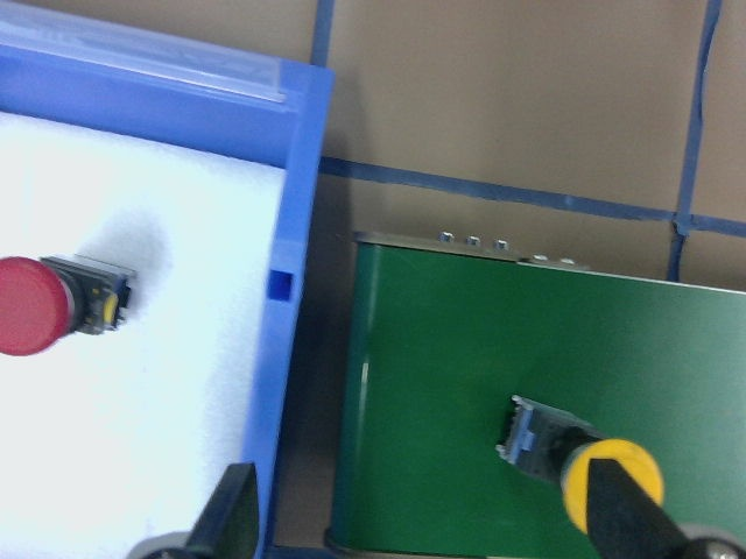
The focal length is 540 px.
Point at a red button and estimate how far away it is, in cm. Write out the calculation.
Location: (35, 303)
Endpoints: (34, 261), (34, 352)
Size in pixels = 352 - 261 = 91 px
Physical size ~ 3.5 cm
Distance = focal length * physical size / size in pixels = 540 * 3.5 / 91 = 20.8 cm
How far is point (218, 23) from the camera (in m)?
0.314
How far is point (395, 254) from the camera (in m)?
0.261
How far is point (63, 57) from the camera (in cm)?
24.2
